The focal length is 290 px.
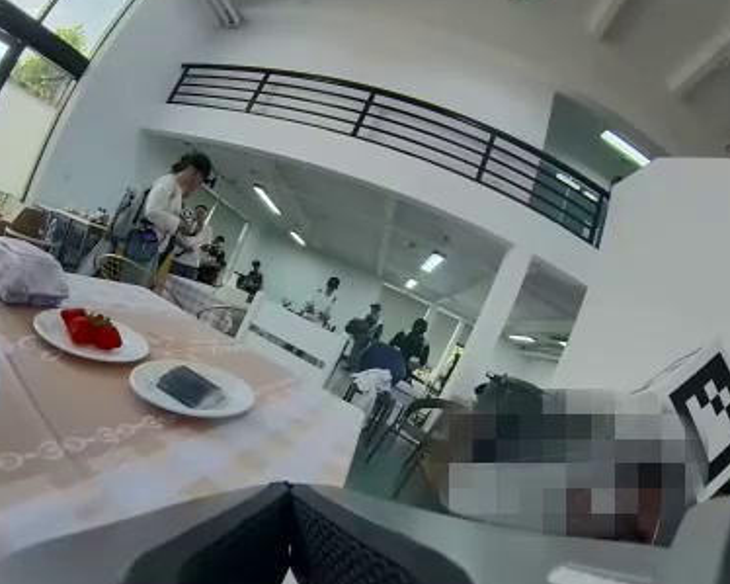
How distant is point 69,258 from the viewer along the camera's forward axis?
2.078 m

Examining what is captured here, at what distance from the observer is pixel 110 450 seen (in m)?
0.140

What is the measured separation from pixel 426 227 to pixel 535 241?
1.413 m

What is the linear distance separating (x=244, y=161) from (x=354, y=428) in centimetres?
491.9

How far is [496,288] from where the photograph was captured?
3.169 metres

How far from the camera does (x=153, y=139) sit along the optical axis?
12.139ft

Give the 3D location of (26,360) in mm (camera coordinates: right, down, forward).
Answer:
(-311, 52, 155)

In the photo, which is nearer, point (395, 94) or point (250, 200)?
point (395, 94)

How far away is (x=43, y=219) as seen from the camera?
1927 millimetres

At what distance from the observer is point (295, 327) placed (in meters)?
0.962

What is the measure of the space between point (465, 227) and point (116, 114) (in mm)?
4760

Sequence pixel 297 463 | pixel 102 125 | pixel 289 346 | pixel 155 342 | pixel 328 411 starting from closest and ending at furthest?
1. pixel 297 463
2. pixel 155 342
3. pixel 328 411
4. pixel 289 346
5. pixel 102 125

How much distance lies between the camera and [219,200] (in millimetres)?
5133

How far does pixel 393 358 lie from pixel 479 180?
228.9cm

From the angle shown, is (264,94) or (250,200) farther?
(250,200)

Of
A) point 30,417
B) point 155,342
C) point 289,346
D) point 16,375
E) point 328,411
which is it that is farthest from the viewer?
point 289,346

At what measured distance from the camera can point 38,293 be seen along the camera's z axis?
24.1 cm

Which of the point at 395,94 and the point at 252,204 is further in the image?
the point at 252,204

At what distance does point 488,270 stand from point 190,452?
15.247 ft

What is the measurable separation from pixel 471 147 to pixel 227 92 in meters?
3.406

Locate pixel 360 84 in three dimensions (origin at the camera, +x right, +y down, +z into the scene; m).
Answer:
(0.052, -2.695, 3.589)

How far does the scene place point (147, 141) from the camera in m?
3.607

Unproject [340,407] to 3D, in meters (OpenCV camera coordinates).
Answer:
(-0.041, 0.220, 0.536)
